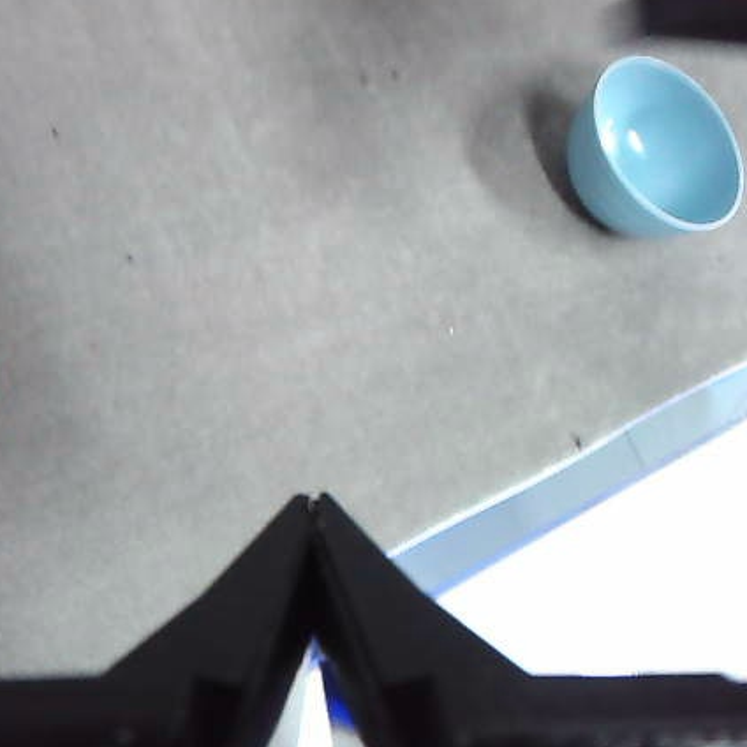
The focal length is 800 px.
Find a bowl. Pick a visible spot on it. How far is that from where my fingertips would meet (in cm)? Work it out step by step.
Where the fingertips would meet: pixel (317, 550), depth ~ 12.3 cm
Bowl: pixel (654, 147), depth ~ 55.7 cm
Ahead = object depth - fingertip depth = 55.7 - 12.3 = 43.4 cm
Right of the fingertips ~ 23.7 cm
Down from the fingertips ~ -17.6 cm
Distance = sqrt(ahead**2 + right**2 + down**2) = sqrt(43.4**2 + 23.7**2 + (-17.6)**2) = 52.5 cm
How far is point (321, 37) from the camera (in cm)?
48.7
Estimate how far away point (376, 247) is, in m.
0.456
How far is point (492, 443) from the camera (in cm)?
44.7
